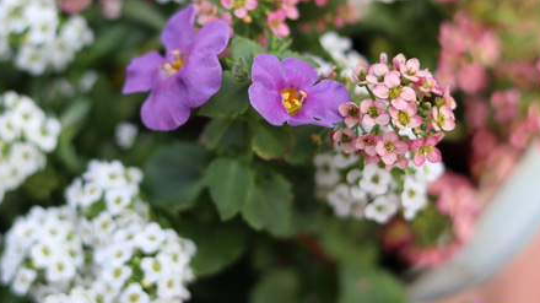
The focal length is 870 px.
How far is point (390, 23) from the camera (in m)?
0.197
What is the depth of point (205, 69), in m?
0.141
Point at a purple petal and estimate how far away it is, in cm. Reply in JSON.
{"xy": [322, 104], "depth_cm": 14.0}
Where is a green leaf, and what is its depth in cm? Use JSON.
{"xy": [176, 174], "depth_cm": 17.0}
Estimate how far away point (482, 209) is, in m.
0.201
